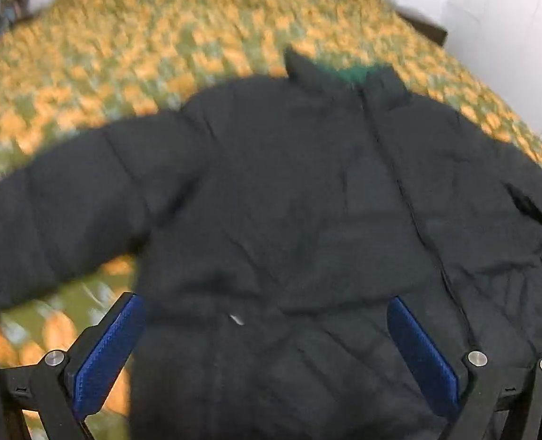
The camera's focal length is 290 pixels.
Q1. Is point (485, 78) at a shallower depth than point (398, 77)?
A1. No

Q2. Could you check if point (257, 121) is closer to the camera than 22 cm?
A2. No

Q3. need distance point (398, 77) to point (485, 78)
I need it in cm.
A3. 142.1

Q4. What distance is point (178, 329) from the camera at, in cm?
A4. 17.5

